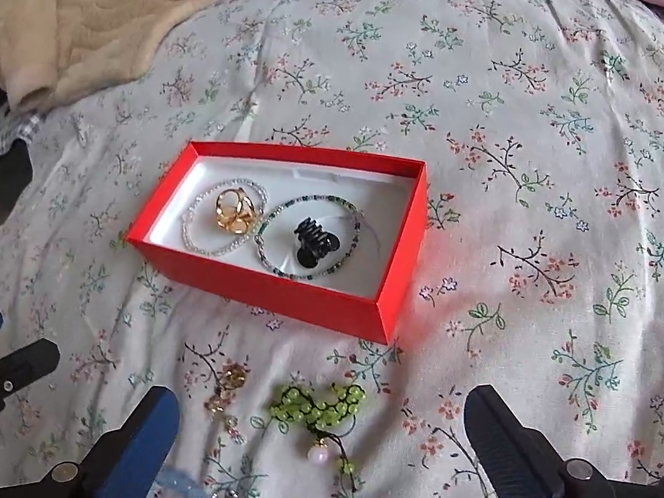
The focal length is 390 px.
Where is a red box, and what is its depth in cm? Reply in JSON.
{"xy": [369, 318], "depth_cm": 19.6}
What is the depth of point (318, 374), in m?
0.22
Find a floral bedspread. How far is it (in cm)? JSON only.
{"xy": [631, 250], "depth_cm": 19.6}
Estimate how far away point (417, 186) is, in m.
0.20
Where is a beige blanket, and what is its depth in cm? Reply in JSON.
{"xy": [100, 37], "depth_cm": 52.6}
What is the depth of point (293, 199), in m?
0.25
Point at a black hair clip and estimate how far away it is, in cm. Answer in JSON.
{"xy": [316, 242], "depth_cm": 21.3}
